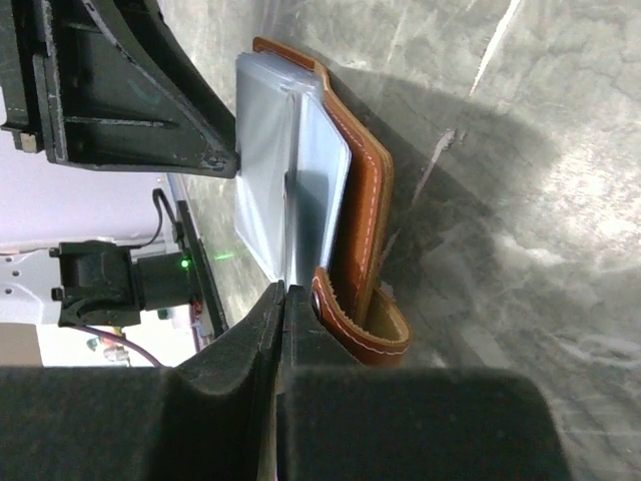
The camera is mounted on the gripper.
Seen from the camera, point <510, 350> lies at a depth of 11.0 centimetres.
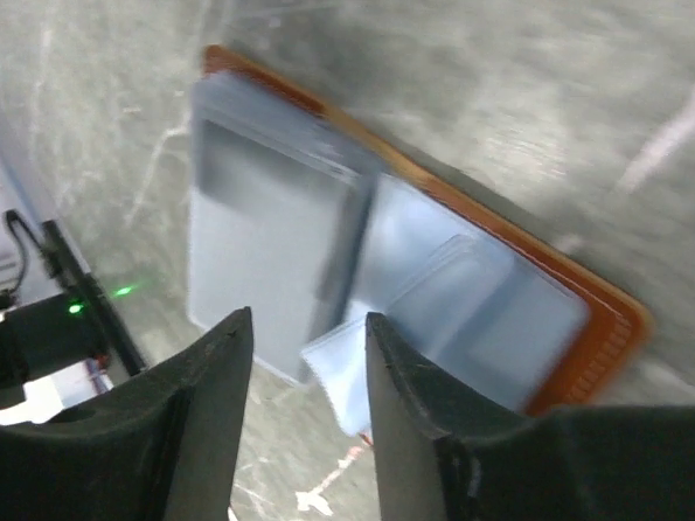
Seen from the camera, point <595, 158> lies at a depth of 10.1 centimetres.
